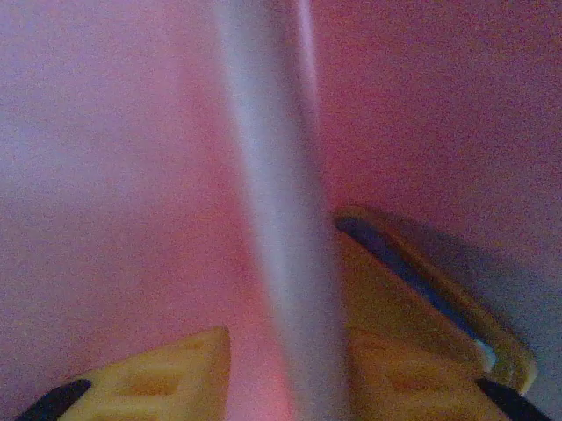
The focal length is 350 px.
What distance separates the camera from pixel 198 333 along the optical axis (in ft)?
0.280

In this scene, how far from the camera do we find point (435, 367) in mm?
69

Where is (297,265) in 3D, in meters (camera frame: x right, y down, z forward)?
(0.003, 0.009, 0.058)

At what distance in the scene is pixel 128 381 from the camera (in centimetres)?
6.7

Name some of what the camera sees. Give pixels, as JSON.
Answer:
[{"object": "book", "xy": [413, 281]}, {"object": "pencil case", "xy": [399, 294]}]

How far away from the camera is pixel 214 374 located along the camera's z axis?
7.6 cm

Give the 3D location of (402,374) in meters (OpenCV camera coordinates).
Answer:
(0.025, 0.033, 0.071)

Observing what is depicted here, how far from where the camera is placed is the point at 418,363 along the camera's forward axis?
0.232 ft

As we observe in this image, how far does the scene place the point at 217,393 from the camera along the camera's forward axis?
0.259ft

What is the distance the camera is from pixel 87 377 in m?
0.065

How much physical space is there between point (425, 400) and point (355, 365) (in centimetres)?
1.8

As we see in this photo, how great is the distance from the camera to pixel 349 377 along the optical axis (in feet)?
0.254
